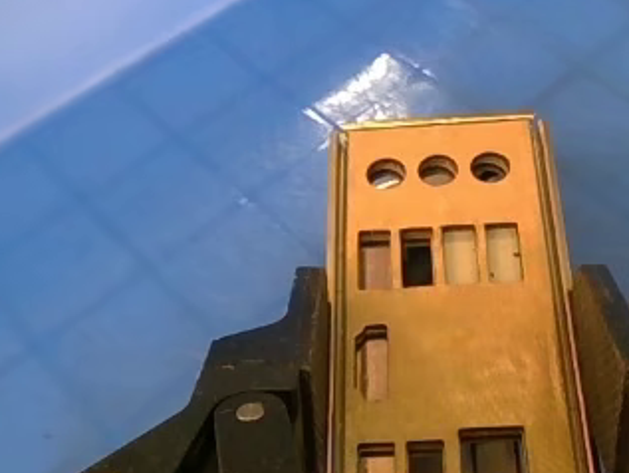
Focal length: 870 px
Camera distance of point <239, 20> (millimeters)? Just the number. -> 267
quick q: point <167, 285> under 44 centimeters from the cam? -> yep
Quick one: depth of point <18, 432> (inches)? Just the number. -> 7.7
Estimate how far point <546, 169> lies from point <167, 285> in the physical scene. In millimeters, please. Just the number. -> 95
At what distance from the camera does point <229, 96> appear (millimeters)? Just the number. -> 249
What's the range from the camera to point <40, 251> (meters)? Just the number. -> 0.225
